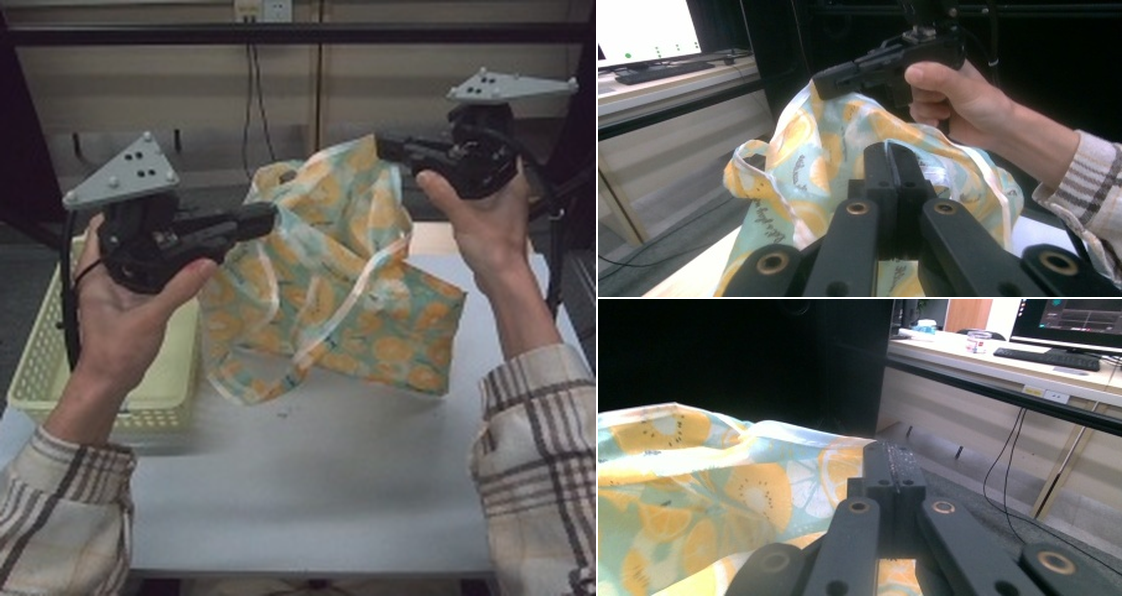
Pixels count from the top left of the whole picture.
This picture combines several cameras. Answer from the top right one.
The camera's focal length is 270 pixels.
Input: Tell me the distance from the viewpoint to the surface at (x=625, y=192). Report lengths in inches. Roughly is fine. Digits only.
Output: 48
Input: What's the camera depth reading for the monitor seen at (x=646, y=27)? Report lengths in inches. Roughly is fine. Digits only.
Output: 60
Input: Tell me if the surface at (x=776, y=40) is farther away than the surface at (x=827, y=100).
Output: Yes.
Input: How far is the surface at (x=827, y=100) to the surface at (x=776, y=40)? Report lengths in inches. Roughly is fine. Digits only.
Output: 45
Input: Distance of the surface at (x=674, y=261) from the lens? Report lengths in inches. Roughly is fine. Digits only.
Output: 49
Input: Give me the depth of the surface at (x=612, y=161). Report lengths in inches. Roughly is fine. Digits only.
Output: 45
